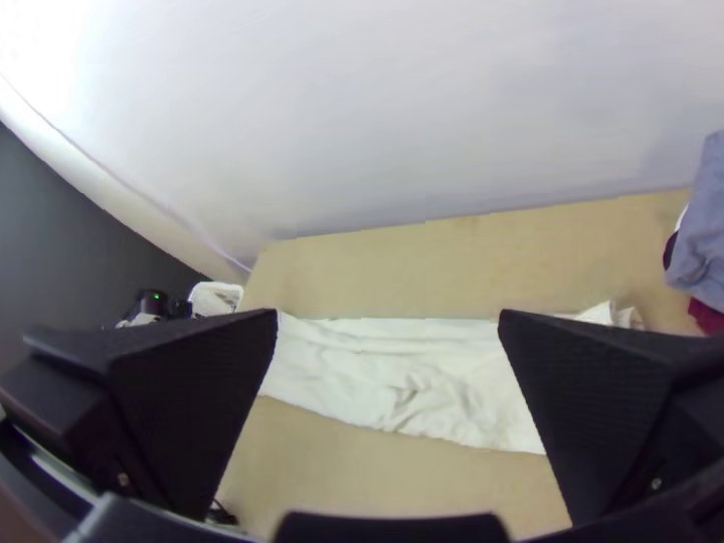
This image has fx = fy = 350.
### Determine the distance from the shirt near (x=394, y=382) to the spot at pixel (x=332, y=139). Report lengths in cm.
Estimated: 39.2 centimeters.

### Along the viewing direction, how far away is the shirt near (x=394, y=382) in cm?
Its depth is about 47.4 centimeters.

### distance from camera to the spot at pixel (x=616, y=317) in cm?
31.2 centimeters.

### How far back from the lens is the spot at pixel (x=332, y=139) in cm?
Approximately 53.7 centimeters.

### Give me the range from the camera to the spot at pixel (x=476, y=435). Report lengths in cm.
Roughly 36.6 centimeters.

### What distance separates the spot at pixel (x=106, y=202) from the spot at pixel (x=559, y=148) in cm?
Around 165.1 centimeters, point to point.

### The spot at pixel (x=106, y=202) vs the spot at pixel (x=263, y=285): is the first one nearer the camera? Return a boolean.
False

